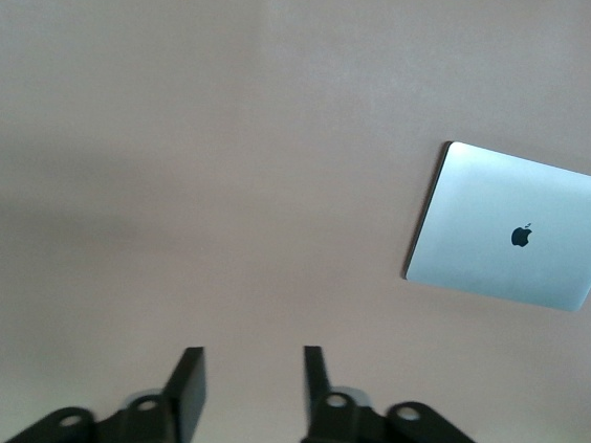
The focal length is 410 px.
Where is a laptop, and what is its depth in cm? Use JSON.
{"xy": [515, 228], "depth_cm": 59.5}
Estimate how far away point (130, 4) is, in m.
0.476
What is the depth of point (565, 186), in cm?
58.6
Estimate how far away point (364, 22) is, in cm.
50.5
